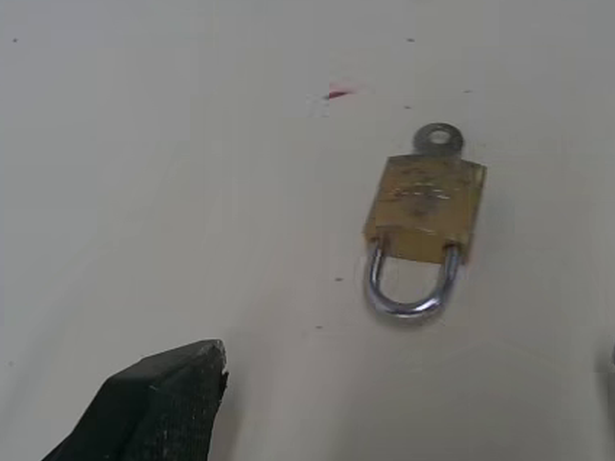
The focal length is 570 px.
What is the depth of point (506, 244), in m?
0.129
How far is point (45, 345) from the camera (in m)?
0.130
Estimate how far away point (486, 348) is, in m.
0.117
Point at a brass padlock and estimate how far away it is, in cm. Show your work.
Location: (425, 205)
Opposite edges: (371, 210), (472, 232)
Size in pixels = sqrt((472 - 371)**2 + (232 - 210)**2) = 103 px
Real size ~ 2.3 cm
Distance = focal length * real size / size in pixels = 570 * 2.3 / 103 = 12.7 cm
